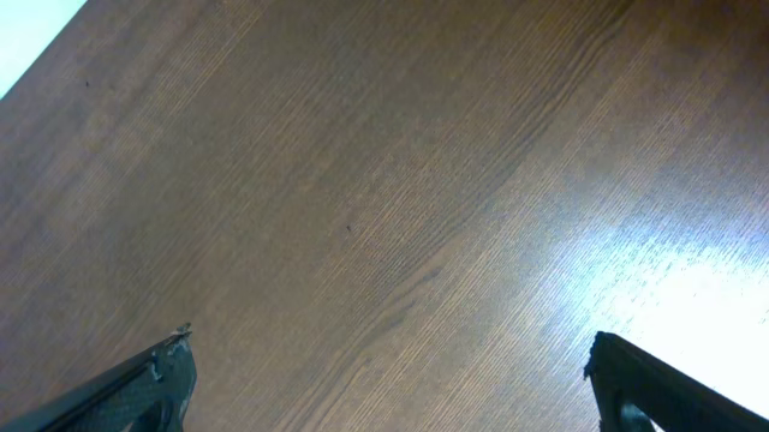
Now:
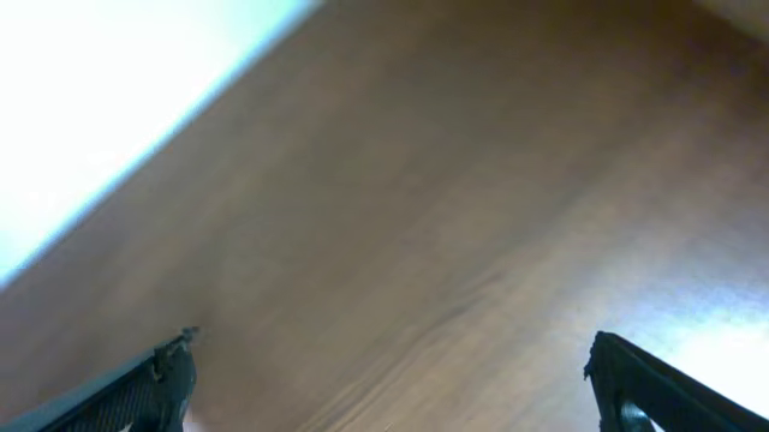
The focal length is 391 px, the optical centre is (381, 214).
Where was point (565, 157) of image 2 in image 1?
[513, 127]
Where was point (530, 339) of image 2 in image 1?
[488, 342]
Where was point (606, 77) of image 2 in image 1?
[554, 25]
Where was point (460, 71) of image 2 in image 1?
[384, 26]
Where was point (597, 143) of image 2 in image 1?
[548, 107]
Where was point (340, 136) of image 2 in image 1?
[243, 120]
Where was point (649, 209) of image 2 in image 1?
[607, 181]
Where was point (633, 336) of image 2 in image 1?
[597, 325]
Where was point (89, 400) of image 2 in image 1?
on the gripper
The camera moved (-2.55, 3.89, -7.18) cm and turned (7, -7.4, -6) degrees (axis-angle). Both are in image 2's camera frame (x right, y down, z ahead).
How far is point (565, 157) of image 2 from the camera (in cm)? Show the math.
Same point in image 1: (513, 127)
Lens distortion: small
Corrected for the turn = (513, 127) rotated by (-7, 7.4, 6) degrees = (576, 190)
Disparity in y = 190 - 157 = 33 px
Pixels from centre = 190 - 214 = -24 px
Depth = (focal length * move down - pixels from centre * move ahead) / disparity = (391 * 3.89 - (-24) * (-7.18)) / 33 = (1520.99 - 172.32) / 33 = 1348.67 / 33 = 40.9 cm
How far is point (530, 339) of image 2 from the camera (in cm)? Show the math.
Same point in image 1: (488, 342)
Lens distortion: small
Corrected for the turn = (488, 342) rotated by (-7, 7.4, 6) degrees = (534, 419)
Disparity in y = 419 - 339 = 80 px
Pixels from centre = 419 - 214 = 205 px
Depth = (focal length * move down - pixels from centre * move ahead) / disparity = (391 * 3.89 - 205 * (-7.18)) / 80 = (1520.99 - (-1471.9)) / 80 = 2992.89 / 80 = 37.4 cm
